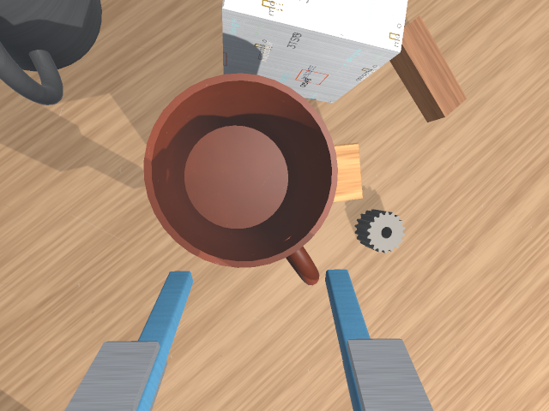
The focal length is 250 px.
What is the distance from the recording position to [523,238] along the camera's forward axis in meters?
0.26

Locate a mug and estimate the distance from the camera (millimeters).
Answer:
[242,172], 196 millimeters

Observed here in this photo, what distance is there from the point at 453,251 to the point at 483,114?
133 millimetres

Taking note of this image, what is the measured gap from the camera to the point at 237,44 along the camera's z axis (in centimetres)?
13.7

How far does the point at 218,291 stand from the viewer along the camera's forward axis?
205mm

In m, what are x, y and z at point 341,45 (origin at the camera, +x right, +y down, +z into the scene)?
(0.034, -0.081, 0.128)

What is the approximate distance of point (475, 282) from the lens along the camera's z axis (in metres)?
0.25

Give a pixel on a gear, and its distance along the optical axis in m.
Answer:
(373, 229), 0.203 m

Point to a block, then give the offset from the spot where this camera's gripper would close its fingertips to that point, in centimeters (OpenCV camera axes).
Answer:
(426, 73), offset (13.1, -14.6, 5.8)

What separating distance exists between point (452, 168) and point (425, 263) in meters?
0.09

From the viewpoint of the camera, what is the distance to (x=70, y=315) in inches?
7.30

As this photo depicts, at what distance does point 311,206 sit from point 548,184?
28.9cm

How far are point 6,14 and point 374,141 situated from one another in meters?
0.24

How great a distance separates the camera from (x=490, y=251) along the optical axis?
0.830 feet

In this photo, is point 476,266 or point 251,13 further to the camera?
point 476,266

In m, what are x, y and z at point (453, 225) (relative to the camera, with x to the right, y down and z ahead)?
(0.171, 0.019, 0.242)

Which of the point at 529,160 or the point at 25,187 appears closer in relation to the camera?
the point at 25,187

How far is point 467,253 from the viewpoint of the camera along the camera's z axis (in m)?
0.25

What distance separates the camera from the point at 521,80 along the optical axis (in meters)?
0.24
